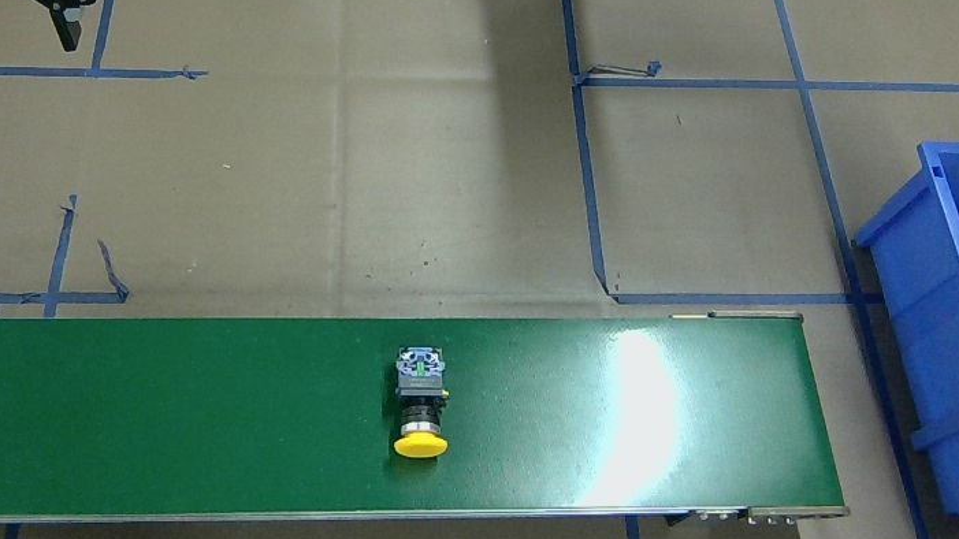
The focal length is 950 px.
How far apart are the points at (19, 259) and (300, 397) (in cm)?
30.6
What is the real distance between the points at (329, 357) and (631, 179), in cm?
35.9
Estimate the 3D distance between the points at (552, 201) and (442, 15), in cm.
24.6
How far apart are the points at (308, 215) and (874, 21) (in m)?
0.655
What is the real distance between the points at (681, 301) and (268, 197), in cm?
39.5
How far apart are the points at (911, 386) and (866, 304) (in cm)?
8.0
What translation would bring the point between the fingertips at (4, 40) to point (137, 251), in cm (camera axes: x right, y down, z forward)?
2.2, 16.4, 23.1
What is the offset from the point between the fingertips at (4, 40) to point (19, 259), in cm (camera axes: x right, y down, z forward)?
-8.1, 17.0, 22.0
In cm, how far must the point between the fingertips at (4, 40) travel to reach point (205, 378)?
29.5
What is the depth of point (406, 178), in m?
0.918
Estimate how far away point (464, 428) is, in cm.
73.7
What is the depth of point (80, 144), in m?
0.921
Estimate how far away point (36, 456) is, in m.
0.711
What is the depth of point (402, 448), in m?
0.712
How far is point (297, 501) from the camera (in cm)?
70.1
